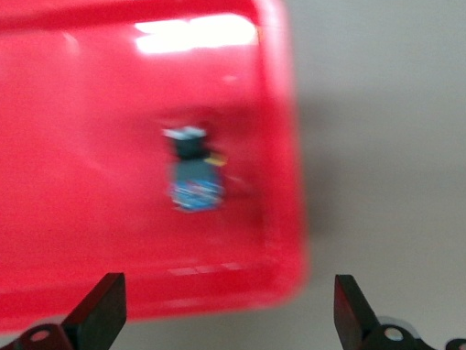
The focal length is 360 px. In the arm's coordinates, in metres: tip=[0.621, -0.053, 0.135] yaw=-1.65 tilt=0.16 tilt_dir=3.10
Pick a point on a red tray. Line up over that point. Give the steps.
Red tray: at (77, 74)
Where the gripper would land: (240, 181)
Offset right in the image ~ -0.127 m
Offset up in the image ~ 0.090 m
Image right, in the arm's axes = (cos(yaw), sin(yaw)) = (cos(-1.65), sin(-1.65)) = (-0.079, -0.997)
Image up, in the arm's axes = (-sin(yaw), cos(yaw)) = (0.997, -0.079)
Move = offset right * image right + offset up * image up = -0.127 * (-0.079, -0.997) + 0.090 * (0.997, -0.079) = (0.100, 0.120) m
New position = tip + move = (0.621, -0.053) + (0.100, 0.120) = (0.721, 0.067) m
Distance to move = sqrt(0.100**2 + 0.120**2) = 0.156 m
Already lined up (within 0.02 m)? 0.156 >= 0.02, so no
